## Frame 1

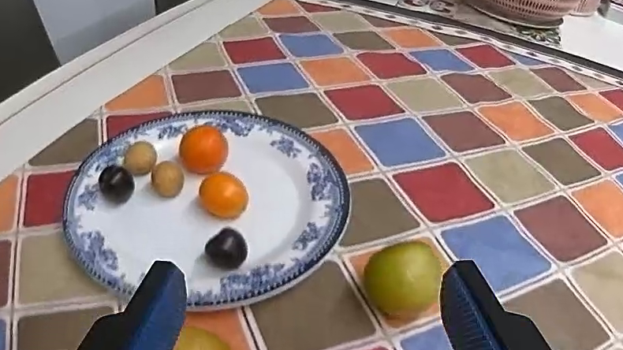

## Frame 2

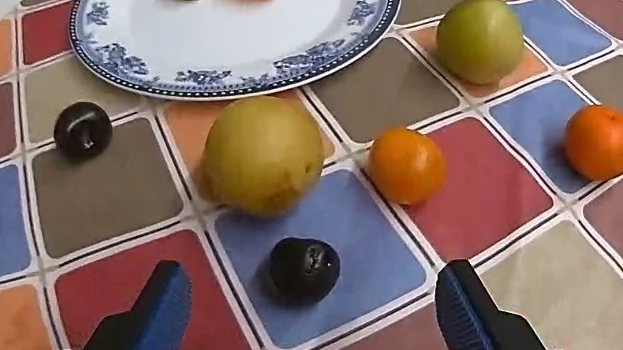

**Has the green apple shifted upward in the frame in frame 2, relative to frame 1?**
yes

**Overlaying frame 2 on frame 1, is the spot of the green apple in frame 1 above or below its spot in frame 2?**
below

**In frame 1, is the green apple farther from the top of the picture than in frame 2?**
yes

